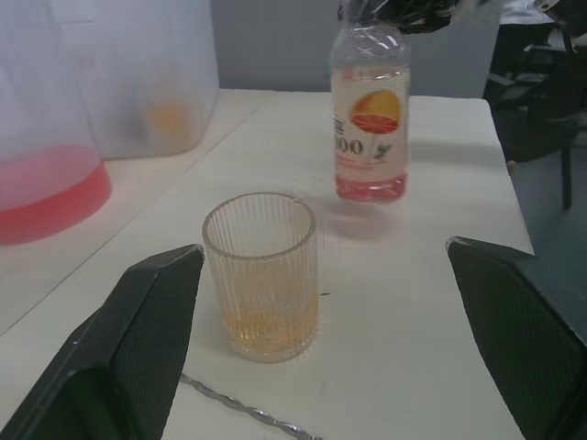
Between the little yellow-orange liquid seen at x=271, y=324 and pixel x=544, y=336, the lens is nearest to pixel x=544, y=336.
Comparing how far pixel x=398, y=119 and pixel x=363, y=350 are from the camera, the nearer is pixel x=363, y=350.
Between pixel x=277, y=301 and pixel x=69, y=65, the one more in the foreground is pixel x=277, y=301.
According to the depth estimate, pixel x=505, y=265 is 0.08 meters from the camera.
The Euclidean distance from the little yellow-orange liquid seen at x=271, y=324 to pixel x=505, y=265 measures 0.16 meters.
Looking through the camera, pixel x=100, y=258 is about 0.35 meters away.
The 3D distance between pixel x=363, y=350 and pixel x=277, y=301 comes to 0.08 meters.
